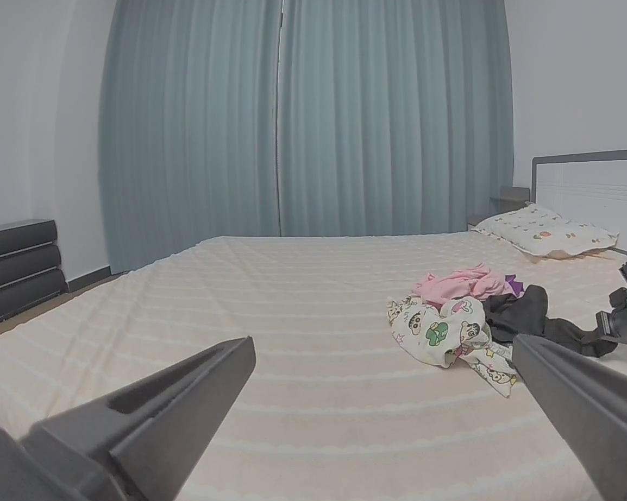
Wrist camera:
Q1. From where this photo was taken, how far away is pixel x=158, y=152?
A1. In camera coordinates, pixel x=158, y=152 has a depth of 2023mm.

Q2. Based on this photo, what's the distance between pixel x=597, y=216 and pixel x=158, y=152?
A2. A straight line from pixel x=597, y=216 to pixel x=158, y=152 would be 2802mm long.

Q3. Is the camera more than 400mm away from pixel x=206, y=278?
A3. Yes.

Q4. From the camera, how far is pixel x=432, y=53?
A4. From the viewpoint of this photo, pixel x=432, y=53 is 1526mm away.

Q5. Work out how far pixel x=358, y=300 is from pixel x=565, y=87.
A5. Straight-line distance, pixel x=358, y=300 to pixel x=565, y=87: 1526mm.

